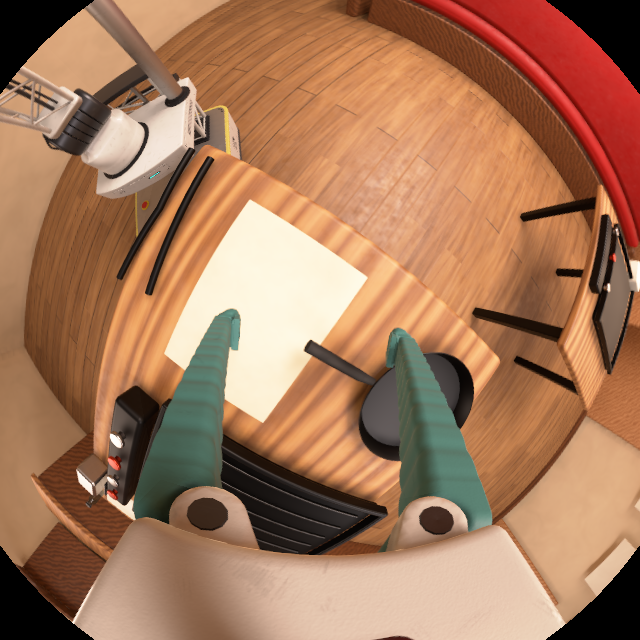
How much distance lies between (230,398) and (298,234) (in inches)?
13.65

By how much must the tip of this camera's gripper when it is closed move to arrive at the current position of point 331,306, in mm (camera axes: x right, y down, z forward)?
(27, -44, 113)

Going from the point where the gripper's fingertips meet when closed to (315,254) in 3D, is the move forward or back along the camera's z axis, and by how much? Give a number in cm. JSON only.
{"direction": "forward", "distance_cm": 9.7}

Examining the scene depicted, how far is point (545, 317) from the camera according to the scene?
47.70 inches

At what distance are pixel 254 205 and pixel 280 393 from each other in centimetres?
35.8

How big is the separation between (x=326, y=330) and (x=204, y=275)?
250 millimetres

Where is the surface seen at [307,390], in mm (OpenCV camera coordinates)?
(-24, 138, 446)

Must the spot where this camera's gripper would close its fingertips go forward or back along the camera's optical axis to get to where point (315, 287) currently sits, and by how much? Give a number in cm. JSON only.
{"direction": "forward", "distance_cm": 10.7}

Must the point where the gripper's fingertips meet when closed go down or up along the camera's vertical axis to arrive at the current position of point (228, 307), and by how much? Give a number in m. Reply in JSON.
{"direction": "up", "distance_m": 0.044}

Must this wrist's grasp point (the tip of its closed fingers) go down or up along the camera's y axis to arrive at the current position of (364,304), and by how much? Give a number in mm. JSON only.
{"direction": "up", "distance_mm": 49}

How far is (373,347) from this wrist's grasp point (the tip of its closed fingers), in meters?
0.17

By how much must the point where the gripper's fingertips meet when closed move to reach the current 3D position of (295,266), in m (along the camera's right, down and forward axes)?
(-0.035, -0.114, 0.100)

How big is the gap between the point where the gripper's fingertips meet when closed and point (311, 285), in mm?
133

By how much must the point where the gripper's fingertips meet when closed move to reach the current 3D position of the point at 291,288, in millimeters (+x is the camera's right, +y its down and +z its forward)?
(-43, -76, 106)

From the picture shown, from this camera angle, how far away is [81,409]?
1.26 metres

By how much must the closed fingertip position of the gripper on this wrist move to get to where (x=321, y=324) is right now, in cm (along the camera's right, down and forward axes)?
(1.0, -1.3, 11.8)

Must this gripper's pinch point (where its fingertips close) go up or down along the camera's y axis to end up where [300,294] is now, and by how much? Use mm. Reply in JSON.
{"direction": "up", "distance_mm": 65}

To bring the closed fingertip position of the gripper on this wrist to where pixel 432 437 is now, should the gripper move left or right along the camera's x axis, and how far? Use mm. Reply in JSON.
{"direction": "right", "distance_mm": 52}

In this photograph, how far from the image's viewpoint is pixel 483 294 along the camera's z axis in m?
1.17

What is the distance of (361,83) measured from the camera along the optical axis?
926 mm
